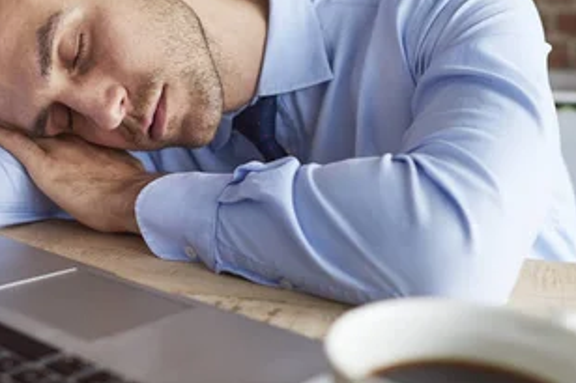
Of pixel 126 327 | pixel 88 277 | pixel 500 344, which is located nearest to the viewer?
pixel 500 344

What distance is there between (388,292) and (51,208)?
0.50 m

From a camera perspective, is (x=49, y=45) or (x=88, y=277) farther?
(x=49, y=45)

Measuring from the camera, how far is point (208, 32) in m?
1.27

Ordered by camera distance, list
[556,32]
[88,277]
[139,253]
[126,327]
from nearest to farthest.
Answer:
[126,327] → [88,277] → [139,253] → [556,32]

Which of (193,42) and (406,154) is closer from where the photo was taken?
(406,154)

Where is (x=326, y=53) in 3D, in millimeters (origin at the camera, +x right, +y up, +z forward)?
(52, 193, 1244)

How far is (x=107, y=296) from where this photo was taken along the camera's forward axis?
707mm

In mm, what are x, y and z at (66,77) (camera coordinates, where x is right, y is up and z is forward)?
(-272, 141, 1058)

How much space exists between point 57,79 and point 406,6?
0.46 m

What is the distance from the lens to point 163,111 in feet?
3.71

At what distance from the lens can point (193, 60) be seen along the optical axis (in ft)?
3.86

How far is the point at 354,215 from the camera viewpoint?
78 cm

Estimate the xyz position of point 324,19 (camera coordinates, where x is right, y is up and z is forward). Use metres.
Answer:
(0.05, 0.24, 1.27)

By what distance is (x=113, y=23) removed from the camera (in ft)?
3.55

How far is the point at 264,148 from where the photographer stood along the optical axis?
1.32 meters

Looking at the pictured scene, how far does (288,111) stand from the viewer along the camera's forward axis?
1.27 m

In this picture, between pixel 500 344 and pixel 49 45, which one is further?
pixel 49 45

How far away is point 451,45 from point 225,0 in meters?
0.42

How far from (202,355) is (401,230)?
251 millimetres

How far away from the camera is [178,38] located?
1165mm

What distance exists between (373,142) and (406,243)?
0.45 m

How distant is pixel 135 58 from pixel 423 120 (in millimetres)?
382
